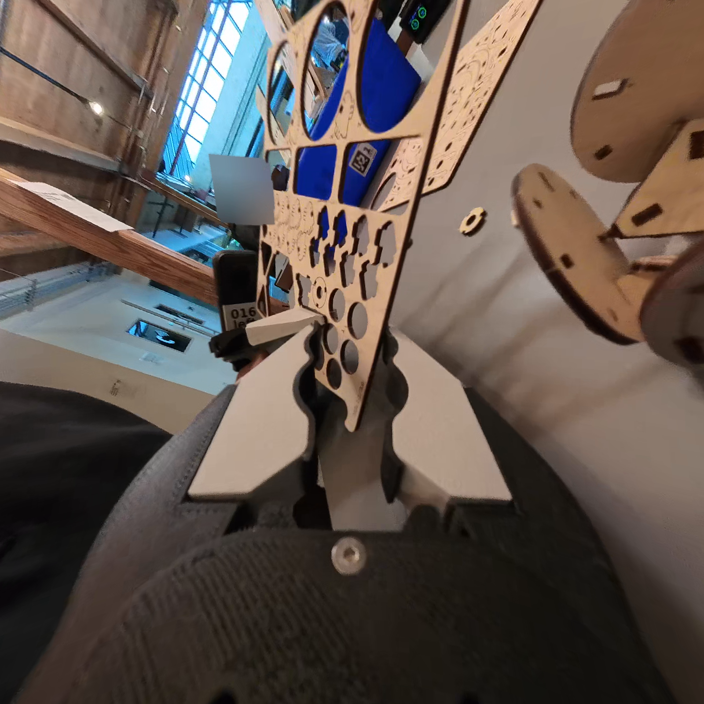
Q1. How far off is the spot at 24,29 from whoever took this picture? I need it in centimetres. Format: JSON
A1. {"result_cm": 279.3}

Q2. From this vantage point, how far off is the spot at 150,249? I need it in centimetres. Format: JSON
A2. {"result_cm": 164.4}

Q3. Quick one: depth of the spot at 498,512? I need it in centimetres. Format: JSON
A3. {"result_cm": 6.0}

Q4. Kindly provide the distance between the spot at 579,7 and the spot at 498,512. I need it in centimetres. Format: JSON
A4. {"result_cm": 28.6}

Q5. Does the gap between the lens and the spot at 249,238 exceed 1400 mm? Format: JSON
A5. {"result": true}

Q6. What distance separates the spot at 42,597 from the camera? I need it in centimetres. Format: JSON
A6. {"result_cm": 16.1}

